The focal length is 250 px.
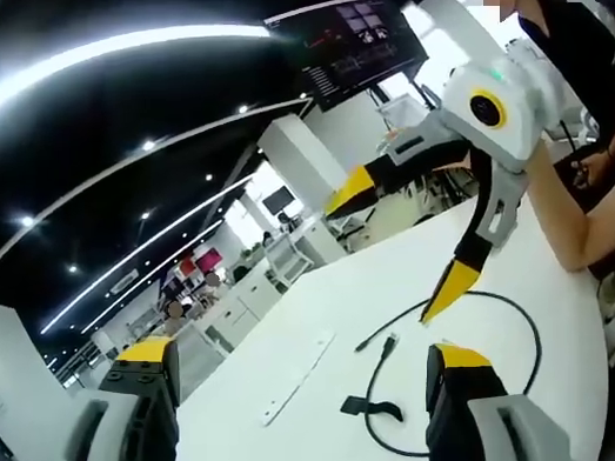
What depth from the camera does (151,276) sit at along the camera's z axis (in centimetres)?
517.6

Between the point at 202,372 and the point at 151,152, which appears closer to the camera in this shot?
the point at 202,372

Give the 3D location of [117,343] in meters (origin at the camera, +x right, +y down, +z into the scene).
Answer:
(-4.533, 2.759, 4.195)

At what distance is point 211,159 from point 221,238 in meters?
1.89

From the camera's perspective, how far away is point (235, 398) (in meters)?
0.64

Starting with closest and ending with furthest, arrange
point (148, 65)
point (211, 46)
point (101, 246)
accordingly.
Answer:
1. point (148, 65)
2. point (211, 46)
3. point (101, 246)

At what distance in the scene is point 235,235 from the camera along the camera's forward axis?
5.42 metres

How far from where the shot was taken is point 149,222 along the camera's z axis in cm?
413.2

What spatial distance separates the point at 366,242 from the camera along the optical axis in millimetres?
3512

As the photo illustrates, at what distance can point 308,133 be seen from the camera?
449.8cm

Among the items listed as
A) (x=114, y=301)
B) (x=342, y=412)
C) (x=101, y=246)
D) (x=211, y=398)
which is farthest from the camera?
(x=114, y=301)

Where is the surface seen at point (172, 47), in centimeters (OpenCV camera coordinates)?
(-135.5, -185.8, 173.1)

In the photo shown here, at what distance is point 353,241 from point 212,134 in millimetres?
2867

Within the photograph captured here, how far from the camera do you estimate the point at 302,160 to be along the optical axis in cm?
426.9

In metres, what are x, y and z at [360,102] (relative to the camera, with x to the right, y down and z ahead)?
(1.055, -2.488, 4.345)

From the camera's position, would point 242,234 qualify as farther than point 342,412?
Yes

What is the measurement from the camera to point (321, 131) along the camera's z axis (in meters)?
5.12

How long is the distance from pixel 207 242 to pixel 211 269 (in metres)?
0.93

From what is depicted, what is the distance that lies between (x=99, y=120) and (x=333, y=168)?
12.393ft

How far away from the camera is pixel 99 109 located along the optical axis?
1.64m

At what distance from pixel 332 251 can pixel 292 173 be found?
1.86 metres

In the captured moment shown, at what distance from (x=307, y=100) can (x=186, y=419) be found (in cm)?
539.0

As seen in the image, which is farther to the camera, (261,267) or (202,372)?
(261,267)
